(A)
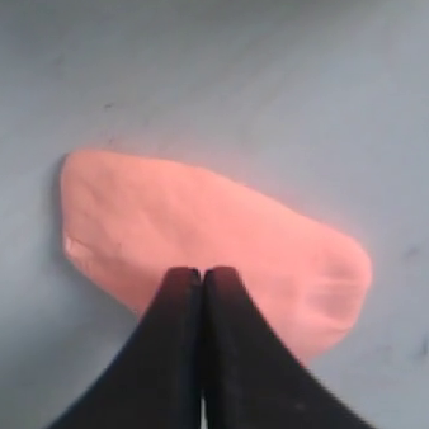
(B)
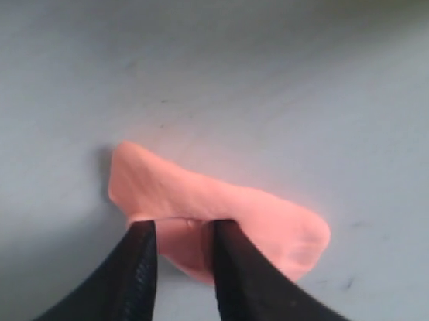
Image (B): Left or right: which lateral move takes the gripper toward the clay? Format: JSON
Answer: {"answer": "left"}
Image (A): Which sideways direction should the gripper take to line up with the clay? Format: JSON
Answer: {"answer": "left"}
